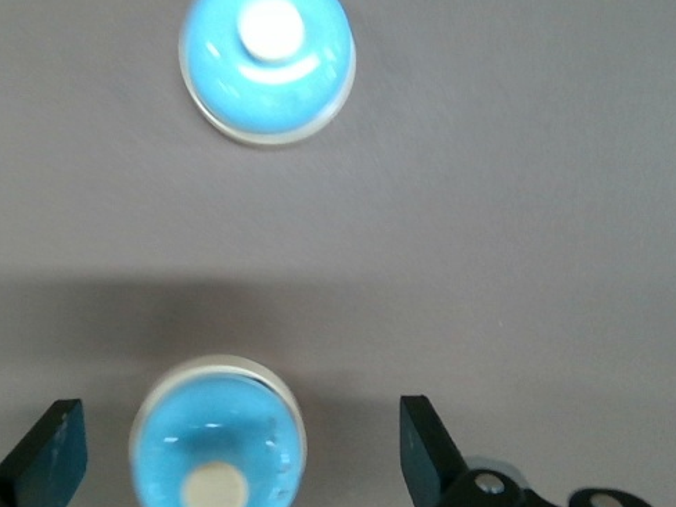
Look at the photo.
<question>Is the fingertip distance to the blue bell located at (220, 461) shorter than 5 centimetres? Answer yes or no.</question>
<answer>Yes</answer>
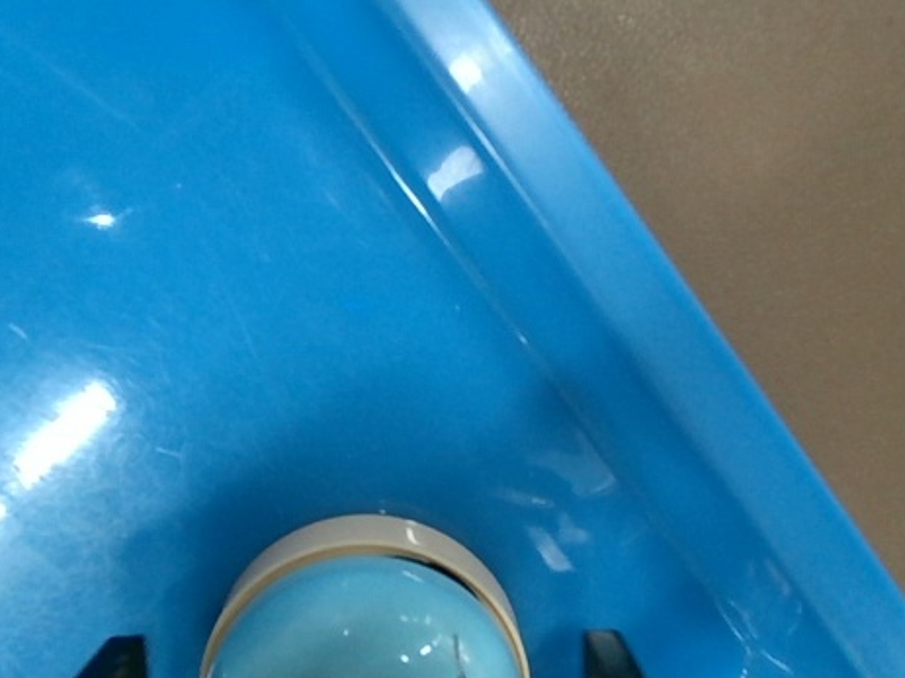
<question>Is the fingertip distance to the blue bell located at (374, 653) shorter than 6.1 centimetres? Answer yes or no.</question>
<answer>Yes</answer>
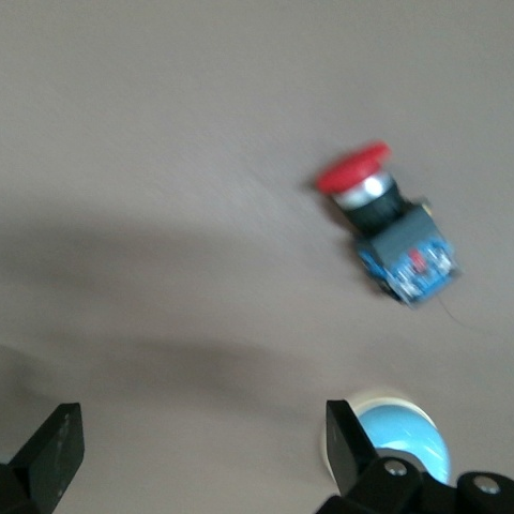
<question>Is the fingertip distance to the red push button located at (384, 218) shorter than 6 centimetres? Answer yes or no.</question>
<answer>No</answer>
